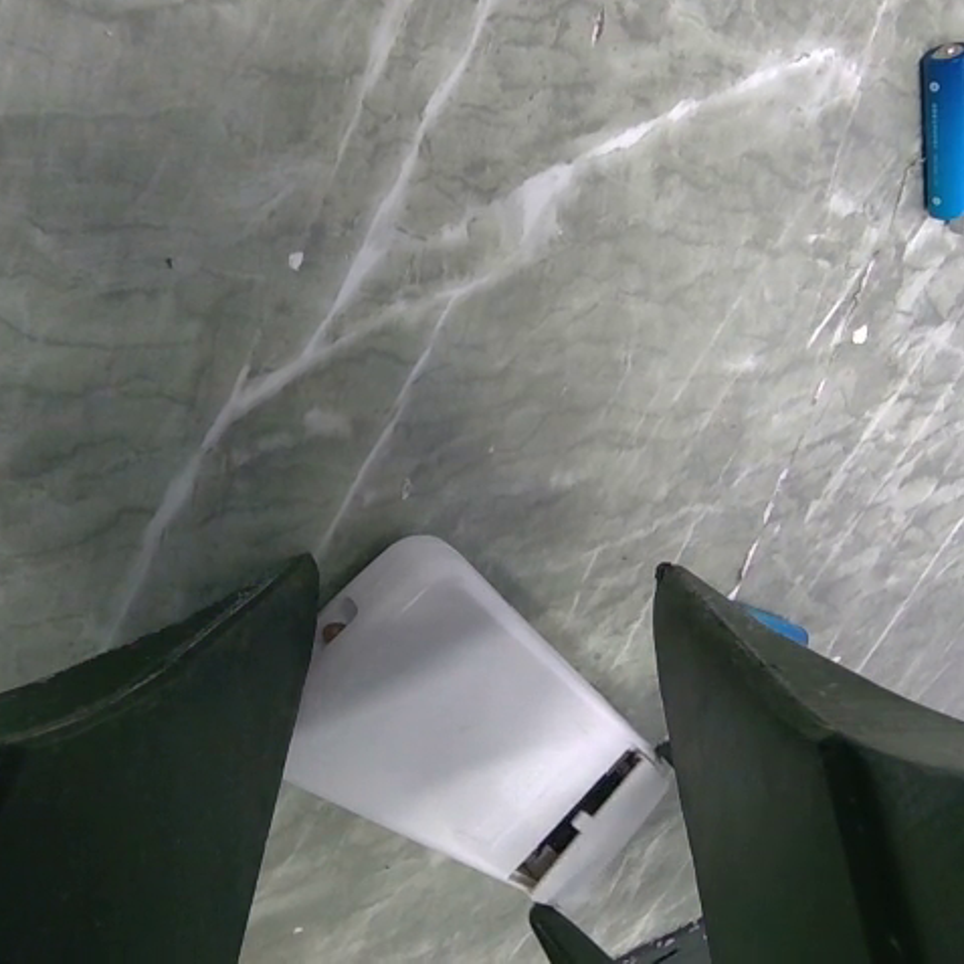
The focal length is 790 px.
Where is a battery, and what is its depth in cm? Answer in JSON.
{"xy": [948, 65], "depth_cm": 18.4}
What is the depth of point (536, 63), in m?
0.135
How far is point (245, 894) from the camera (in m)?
0.114
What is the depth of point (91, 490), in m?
0.124
